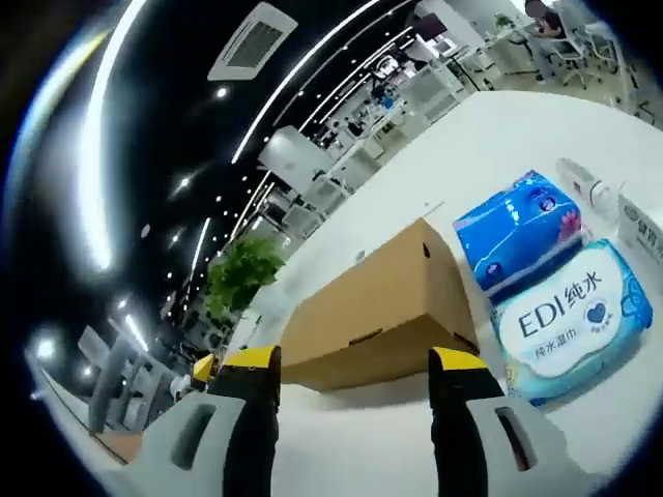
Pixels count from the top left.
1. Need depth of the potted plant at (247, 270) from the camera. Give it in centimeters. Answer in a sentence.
The estimated depth of the potted plant at (247, 270) from the camera is 72.2 cm.
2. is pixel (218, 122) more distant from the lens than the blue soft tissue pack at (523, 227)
yes
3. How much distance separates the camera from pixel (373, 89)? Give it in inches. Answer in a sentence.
Pixel (373, 89) lies at roughly 181.8 in from the camera.
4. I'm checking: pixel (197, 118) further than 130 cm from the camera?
yes
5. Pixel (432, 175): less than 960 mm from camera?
yes
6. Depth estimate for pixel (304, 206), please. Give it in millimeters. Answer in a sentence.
Along the camera's viewing axis, pixel (304, 206) is 3173 mm out.
